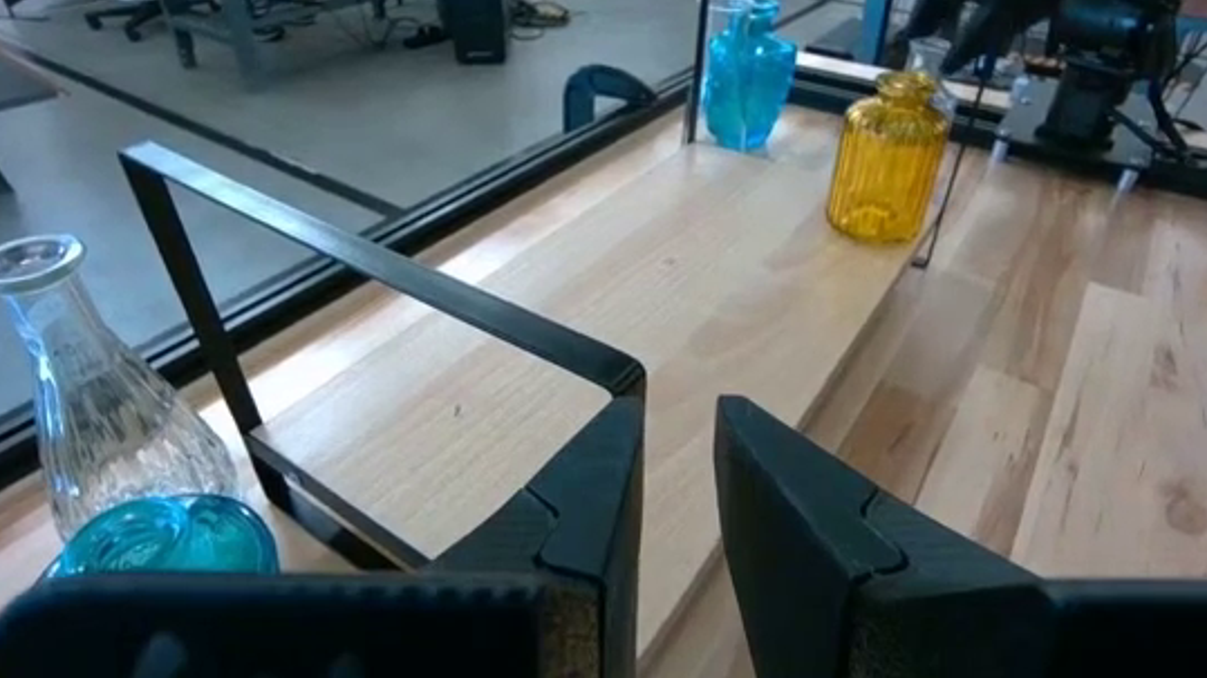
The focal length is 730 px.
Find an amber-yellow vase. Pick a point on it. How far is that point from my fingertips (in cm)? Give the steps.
Where the fingertips would meet: at (687, 432), depth ~ 11.0 cm
Amber-yellow vase: at (896, 128), depth ~ 43.1 cm
Forward = object depth - fingertip depth = 43.1 - 11.0 = 32.1 cm
Right of the fingertips ~ 15.5 cm
Down from the fingertips ~ -12.5 cm
Distance = sqrt(forward**2 + right**2 + down**2) = sqrt(32.1**2 + 15.5**2 + (-12.5)**2) = 37.8 cm
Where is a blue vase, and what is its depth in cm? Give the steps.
Position in the image: (746, 54)
Edges: (705, 68), (792, 79)
Size in pixels = sqrt((792 - 705)**2 + (79 - 68)**2) = 88 px
Actual size ~ 8.0 cm
Distance from the camera = focal length * actual size / size in pixels = 730 * 8.0 / 88 = 66.4 cm
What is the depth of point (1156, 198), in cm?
61.9
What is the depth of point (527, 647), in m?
0.04
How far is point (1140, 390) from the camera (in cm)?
41.8
